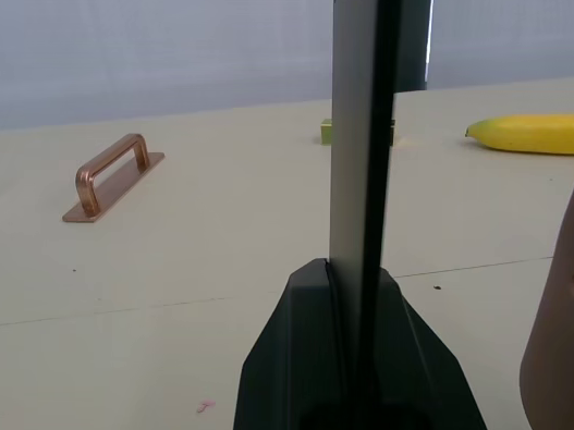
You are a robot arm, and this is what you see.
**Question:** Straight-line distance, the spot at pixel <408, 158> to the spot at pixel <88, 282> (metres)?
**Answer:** 0.279

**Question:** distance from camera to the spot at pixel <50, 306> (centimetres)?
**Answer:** 24.5

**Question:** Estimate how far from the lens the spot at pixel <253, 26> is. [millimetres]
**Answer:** 683

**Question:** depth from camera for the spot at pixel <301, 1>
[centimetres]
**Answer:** 67.2

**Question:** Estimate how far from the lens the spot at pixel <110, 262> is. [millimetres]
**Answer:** 281

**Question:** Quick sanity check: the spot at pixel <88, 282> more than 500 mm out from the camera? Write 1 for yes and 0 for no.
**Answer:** 0

